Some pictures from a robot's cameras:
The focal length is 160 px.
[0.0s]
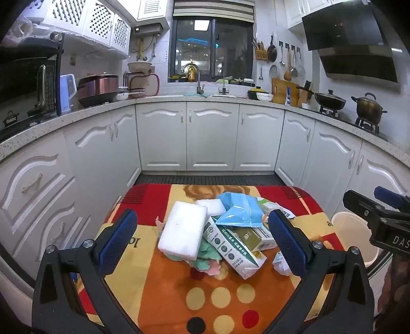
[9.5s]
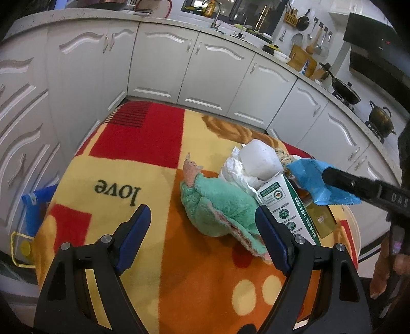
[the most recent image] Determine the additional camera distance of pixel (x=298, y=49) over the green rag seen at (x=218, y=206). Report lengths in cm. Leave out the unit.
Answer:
87.2
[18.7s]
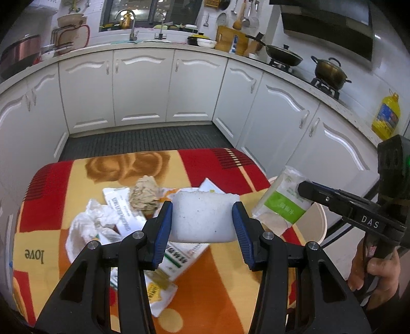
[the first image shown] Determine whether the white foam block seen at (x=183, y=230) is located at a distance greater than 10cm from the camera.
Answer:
yes
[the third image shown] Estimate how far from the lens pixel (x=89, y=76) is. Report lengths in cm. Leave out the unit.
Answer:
78.3
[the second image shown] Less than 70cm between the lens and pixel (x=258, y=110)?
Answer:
no
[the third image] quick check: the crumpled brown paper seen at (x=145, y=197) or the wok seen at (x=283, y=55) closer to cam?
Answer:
crumpled brown paper
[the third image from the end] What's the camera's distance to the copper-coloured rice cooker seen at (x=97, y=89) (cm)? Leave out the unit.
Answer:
79.9
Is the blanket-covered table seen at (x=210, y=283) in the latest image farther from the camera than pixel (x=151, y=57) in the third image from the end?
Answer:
no
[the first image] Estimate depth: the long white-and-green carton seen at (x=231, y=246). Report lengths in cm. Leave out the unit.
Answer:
22.2
